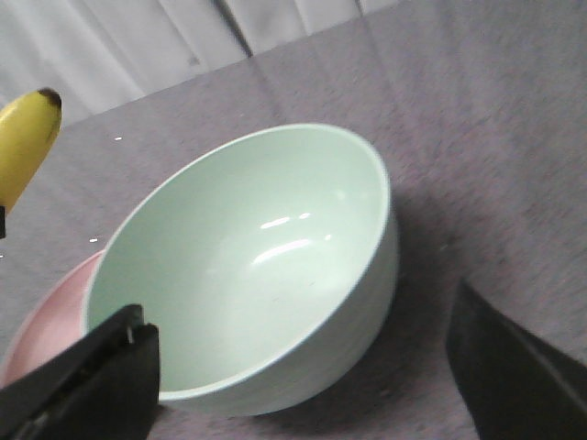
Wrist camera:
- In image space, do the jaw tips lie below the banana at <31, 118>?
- Yes
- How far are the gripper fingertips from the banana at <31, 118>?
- About 23.7 centimetres
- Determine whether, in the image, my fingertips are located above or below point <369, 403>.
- Above
